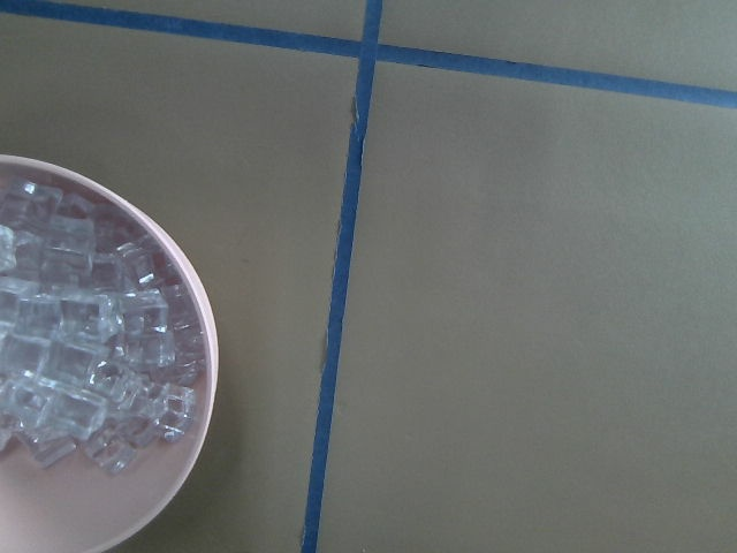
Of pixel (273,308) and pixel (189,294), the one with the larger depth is pixel (273,308).
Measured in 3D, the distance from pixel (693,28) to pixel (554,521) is 0.33 m.
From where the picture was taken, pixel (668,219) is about 0.35 m away.
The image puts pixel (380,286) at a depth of 0.35 m.
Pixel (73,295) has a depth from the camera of 0.28 m.
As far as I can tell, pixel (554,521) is 0.37 m from the camera.
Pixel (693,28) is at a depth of 0.33 m.
